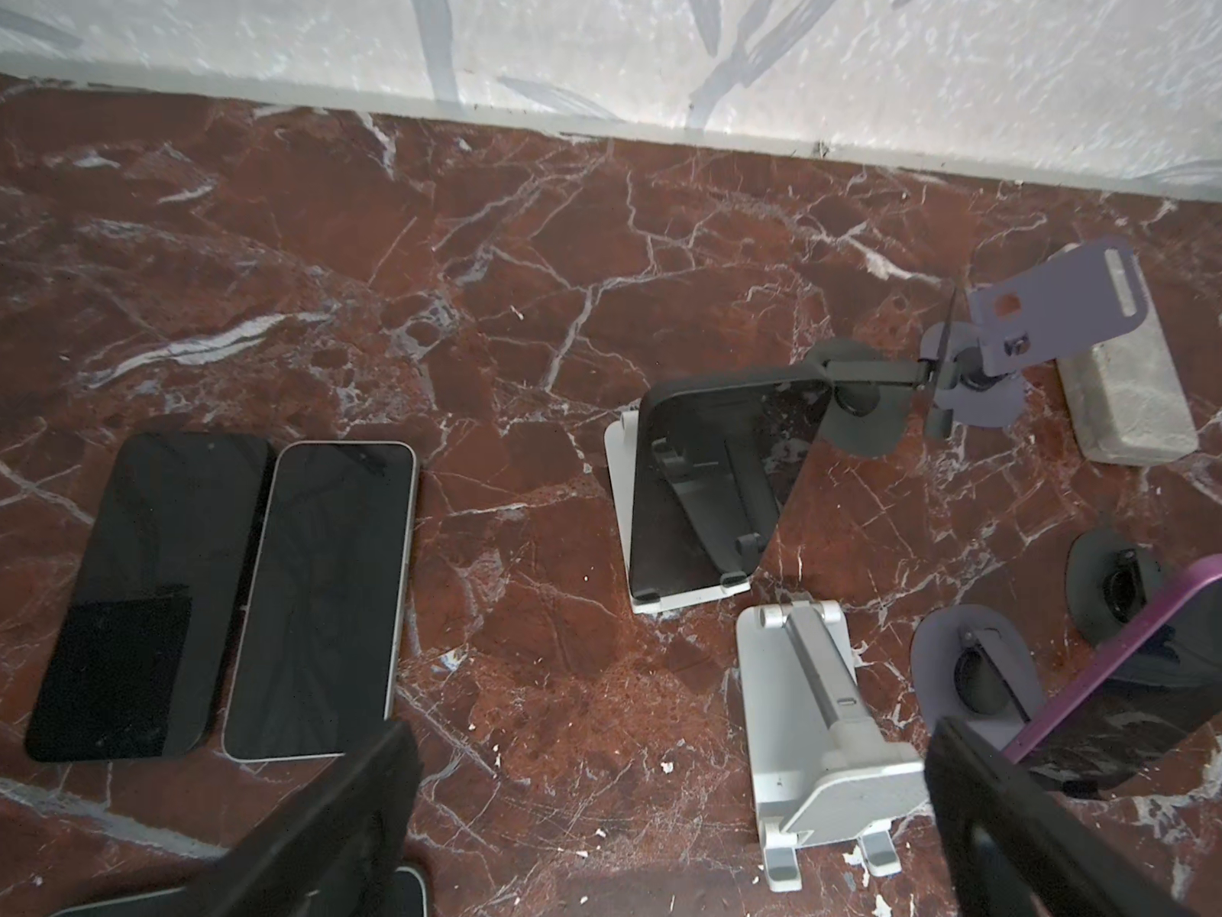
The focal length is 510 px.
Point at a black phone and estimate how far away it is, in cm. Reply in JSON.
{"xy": [321, 628], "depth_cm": 25.5}
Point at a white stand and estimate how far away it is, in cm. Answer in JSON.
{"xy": [835, 781], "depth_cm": 18.9}
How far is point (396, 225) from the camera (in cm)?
34.7
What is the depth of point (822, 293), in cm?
38.8
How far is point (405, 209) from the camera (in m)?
0.353
